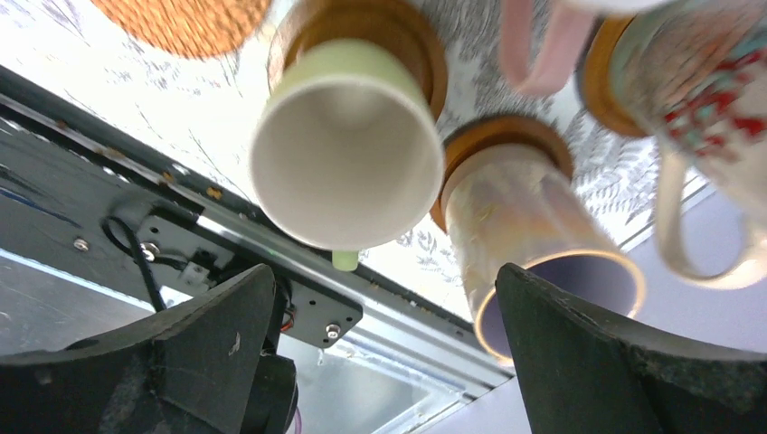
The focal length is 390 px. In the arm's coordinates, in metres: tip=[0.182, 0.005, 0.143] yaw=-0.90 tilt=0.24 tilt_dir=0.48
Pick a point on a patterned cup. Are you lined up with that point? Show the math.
Patterned cup: pixel (696, 81)
Going straight down, the gripper lands at: (380, 195)
Error right in the image ≈ 0.142 m
Error up in the image ≈ 0.051 m
Image right, in the arm's axes = (cos(yaw), sin(yaw)) = (cos(-0.90), sin(-0.90)) = (0.622, -0.783)
Image up, in the arm's axes = (-sin(yaw), cos(yaw)) = (0.783, 0.622)
Move = error right * image right + error up * image up = 0.142 * (0.622, -0.783) + 0.051 * (0.783, 0.622) = (0.128, -0.079) m
New position = tip + move = (0.182, 0.005) + (0.128, -0.079) = (0.310, -0.074) m
Distance to move = sqrt(0.128^2 + (-0.079)^2) = 0.150 m
Lined up (within 0.02 m)? 0.150 >= 0.02, so no
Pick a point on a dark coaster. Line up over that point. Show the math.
Dark coaster: pixel (423, 41)
Going straight down, the gripper lands at: (380, 195)
Error right in the image ≈ 0.029 m
Error up in the image ≈ 0.054 m
Image right, in the arm's axes = (cos(yaw), sin(yaw)) = (cos(-0.90), sin(-0.90)) = (0.622, -0.783)
Image up, in the arm's axes = (-sin(yaw), cos(yaw)) = (0.783, 0.622)
Move = error right * image right + error up * image up = 0.029 * (0.622, -0.783) + 0.054 * (0.783, 0.622) = (0.060, 0.011) m
New position = tip + move = (0.182, 0.005) + (0.060, 0.011) = (0.242, 0.016) m
Distance to move = sqrt(0.060^2 + 0.011^2) = 0.061 m
Lined up before moving (within 0.02 m)? 0.061 >= 0.02, so no
